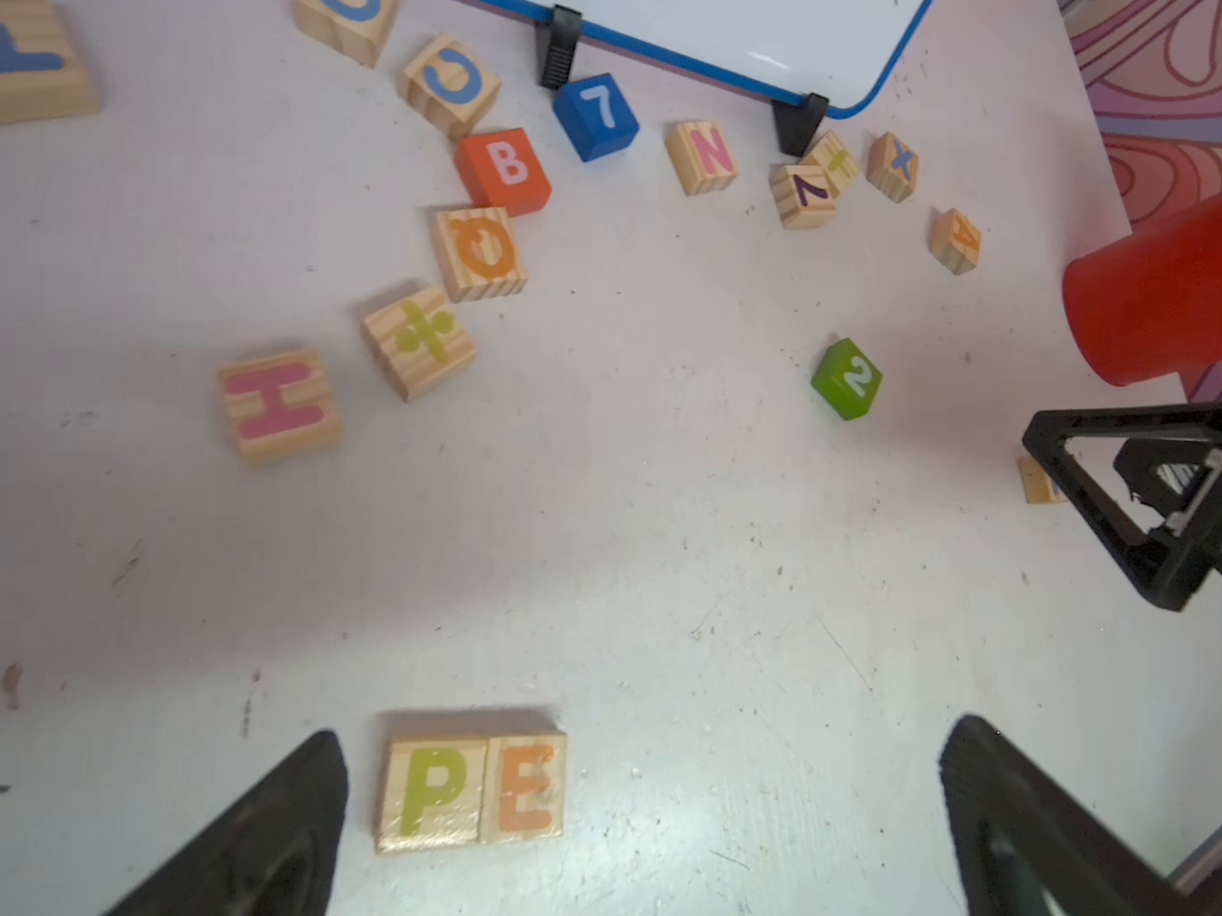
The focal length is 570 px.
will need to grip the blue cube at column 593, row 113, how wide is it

0.031 m

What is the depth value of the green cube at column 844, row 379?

0.301 m

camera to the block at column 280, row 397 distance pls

0.182 m

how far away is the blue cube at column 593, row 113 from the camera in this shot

0.263 m

